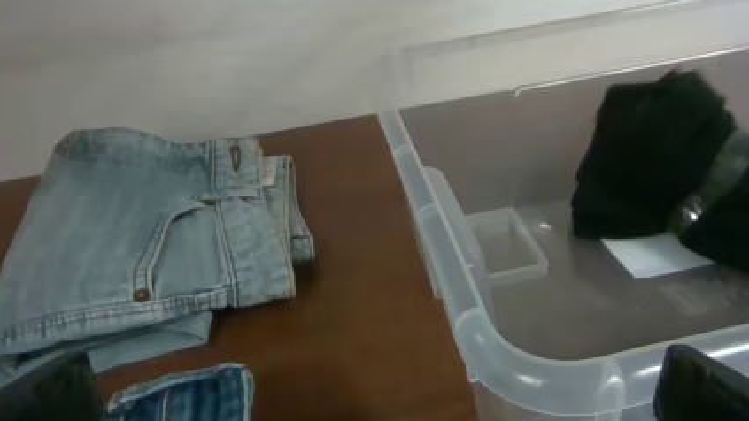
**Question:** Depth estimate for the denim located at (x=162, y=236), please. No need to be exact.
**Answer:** About 39 centimeters from the camera.

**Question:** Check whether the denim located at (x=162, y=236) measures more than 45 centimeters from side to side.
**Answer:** no

